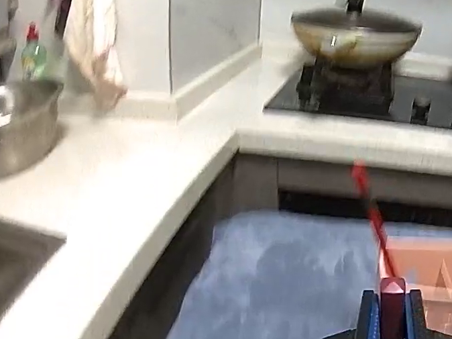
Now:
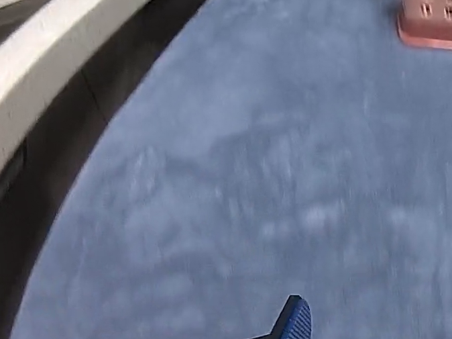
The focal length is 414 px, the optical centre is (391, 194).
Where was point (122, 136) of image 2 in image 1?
out of view
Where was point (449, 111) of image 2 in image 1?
out of view
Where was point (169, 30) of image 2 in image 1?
[156, 298]
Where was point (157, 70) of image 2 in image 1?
out of view
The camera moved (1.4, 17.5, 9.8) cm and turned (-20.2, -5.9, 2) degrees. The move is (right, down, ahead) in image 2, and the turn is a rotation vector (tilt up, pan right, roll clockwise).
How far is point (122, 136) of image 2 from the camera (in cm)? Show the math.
Match in image 1: out of view, so can't triangulate
Depth: about 25.9 cm
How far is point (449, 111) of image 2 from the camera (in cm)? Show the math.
Match in image 1: out of view, so can't triangulate
Depth: about 27.9 cm
